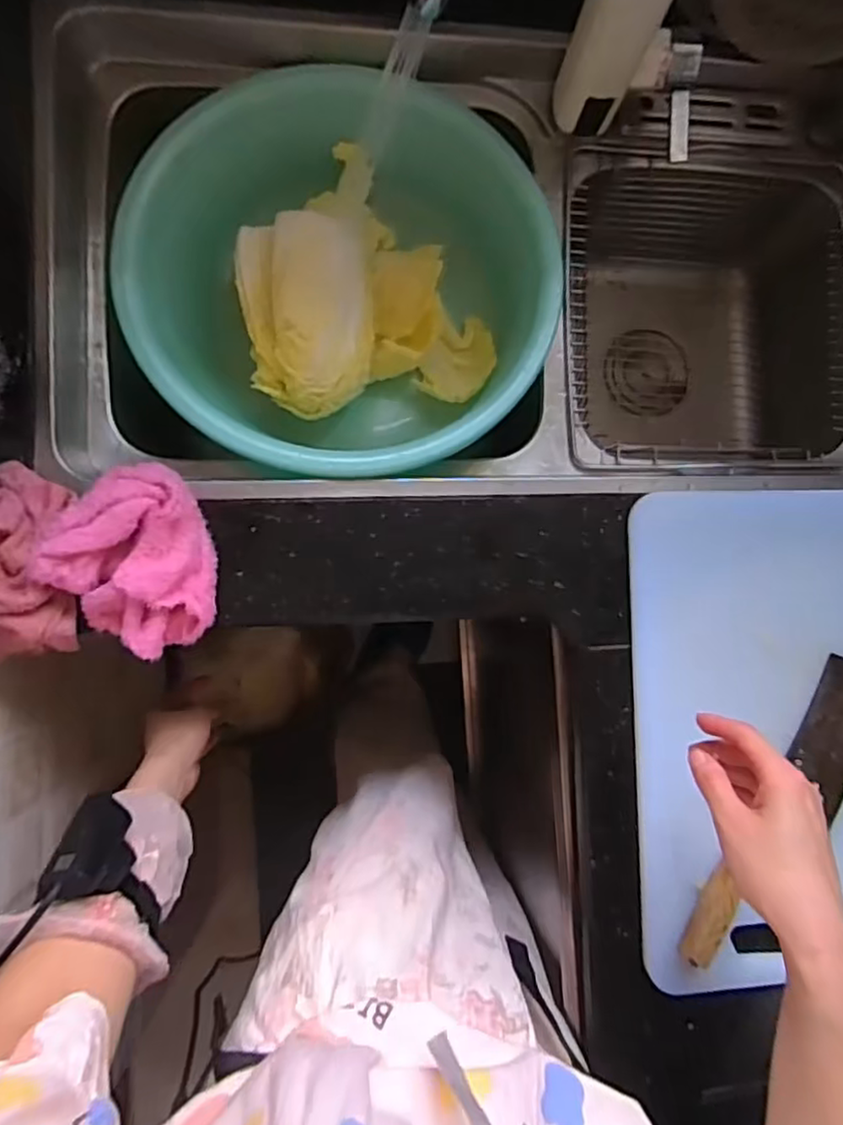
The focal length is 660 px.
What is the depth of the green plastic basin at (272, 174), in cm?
63.4
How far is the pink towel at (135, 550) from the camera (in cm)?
52.0
